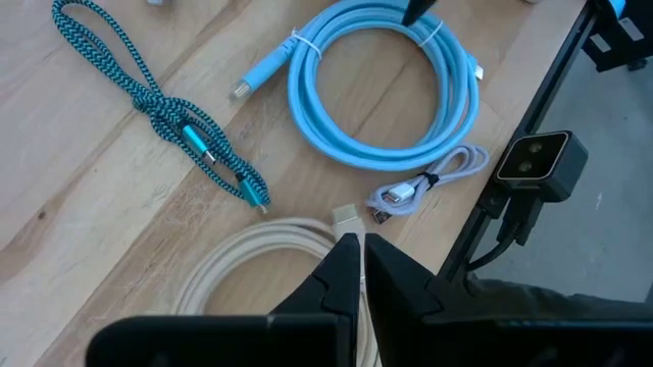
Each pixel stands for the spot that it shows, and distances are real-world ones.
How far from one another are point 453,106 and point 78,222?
0.246 meters

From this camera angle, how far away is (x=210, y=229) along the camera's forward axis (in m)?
0.201

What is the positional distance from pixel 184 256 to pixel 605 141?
1.962 metres

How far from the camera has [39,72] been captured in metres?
0.178

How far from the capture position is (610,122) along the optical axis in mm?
1570

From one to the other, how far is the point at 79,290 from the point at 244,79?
0.151 meters

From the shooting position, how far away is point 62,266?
177 millimetres

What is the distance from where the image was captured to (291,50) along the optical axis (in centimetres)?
21.0

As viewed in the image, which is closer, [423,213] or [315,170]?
[315,170]

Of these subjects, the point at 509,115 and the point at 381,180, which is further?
the point at 509,115

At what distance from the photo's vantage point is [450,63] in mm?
243

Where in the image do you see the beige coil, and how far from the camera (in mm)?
[245, 275], 205 mm

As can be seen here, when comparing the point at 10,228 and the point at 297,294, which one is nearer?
the point at 297,294

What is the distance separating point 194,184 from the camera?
200 mm

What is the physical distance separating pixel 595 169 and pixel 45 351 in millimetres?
1938

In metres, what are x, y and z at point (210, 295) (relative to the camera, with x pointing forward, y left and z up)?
(0.198, 0.071, -0.065)

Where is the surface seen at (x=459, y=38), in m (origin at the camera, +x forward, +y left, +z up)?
(0.269, -0.107, 0.122)

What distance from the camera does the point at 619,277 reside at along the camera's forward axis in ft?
5.008
